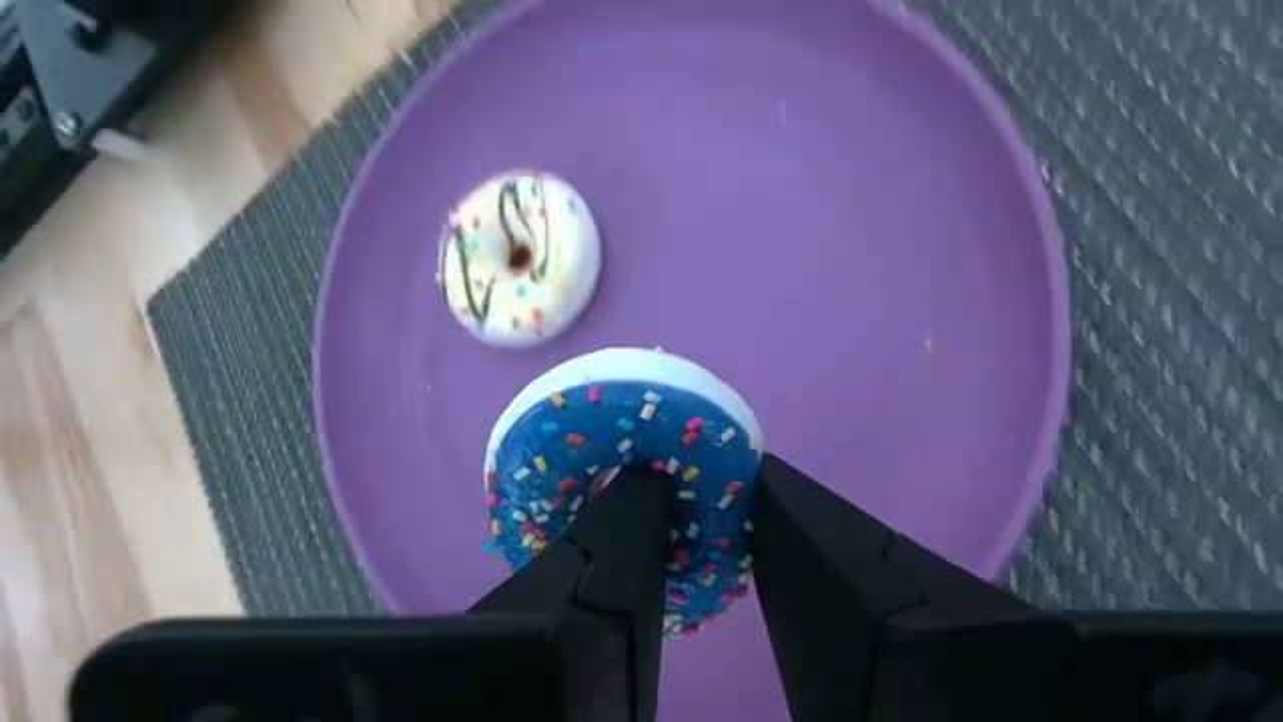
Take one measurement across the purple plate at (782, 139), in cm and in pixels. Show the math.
True span ≈ 19.4 cm
Opposite edges: (319, 318), (1063, 267)
Apparent span = √((1063 − 319)² + (318 − 267)²) = 746 px
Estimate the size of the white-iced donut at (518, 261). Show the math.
True span ≈ 4.8 cm
Opposite edges: (485, 181), (552, 335)
Apparent span = √((552 − 485)² + (335 − 181)²) = 168 px
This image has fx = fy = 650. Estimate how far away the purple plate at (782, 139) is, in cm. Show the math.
Distance from the camera = focal length × true span / apparent span = 650 × 19.4 / 746 = 16.9 cm
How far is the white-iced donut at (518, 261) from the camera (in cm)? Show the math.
Distance from the camera = focal length × true span / apparent span = 650 × 4.8 / 168 = 18.6 cm
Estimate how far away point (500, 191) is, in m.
0.179
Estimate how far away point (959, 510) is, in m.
0.137
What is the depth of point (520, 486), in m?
0.096
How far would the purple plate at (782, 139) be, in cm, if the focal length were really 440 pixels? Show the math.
Distance from the camera = focal length × true span / apparent span = 440 × 19.4 / 746 = 11.4 cm
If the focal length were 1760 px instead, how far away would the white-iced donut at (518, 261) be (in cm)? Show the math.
Distance from the camera = focal length × true span / apparent span = 1760 × 4.8 / 168 = 50.3 cm
